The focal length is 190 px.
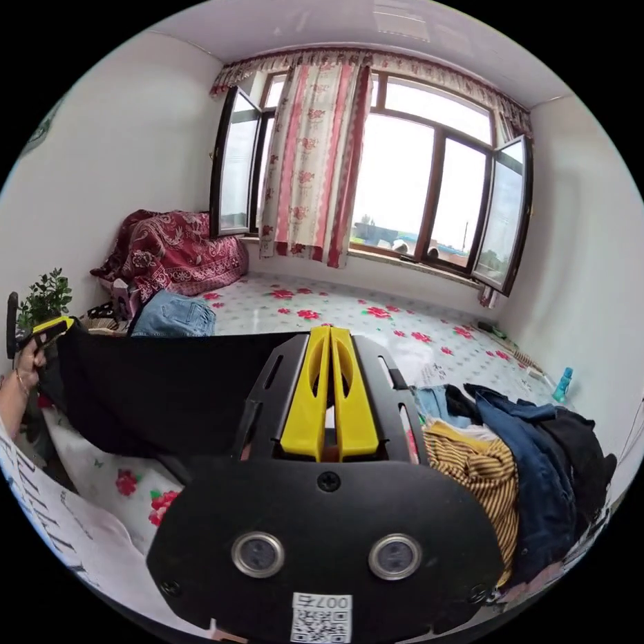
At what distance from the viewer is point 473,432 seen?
50.9 cm

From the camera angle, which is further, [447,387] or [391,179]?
[391,179]

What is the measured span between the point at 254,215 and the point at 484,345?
2676 millimetres

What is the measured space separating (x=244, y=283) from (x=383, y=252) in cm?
142.1

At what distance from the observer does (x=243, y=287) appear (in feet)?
5.510

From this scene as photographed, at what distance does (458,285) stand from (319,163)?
69.90 inches

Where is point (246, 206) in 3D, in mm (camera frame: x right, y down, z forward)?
(-849, -1304, 1899)

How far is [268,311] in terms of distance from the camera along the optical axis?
52.21 inches

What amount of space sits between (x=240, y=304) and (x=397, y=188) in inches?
74.46

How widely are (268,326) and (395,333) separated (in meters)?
0.844

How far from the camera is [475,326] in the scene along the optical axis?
1.720 metres

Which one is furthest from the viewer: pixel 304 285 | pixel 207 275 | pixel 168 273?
pixel 304 285

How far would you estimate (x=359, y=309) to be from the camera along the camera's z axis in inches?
60.99

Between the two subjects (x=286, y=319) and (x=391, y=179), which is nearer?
(x=286, y=319)

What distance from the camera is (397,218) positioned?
71.59 inches

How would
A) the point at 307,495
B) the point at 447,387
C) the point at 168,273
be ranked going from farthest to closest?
the point at 168,273 → the point at 447,387 → the point at 307,495

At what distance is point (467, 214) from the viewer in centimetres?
161.7

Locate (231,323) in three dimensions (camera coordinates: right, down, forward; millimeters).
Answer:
(-554, 6, 1113)

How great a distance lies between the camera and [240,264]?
1.901 meters

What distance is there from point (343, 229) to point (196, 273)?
130.8cm

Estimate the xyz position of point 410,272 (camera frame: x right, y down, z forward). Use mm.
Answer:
(847, -483, 1742)

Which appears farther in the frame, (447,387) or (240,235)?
(240,235)

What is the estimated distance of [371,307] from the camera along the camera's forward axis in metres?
1.632
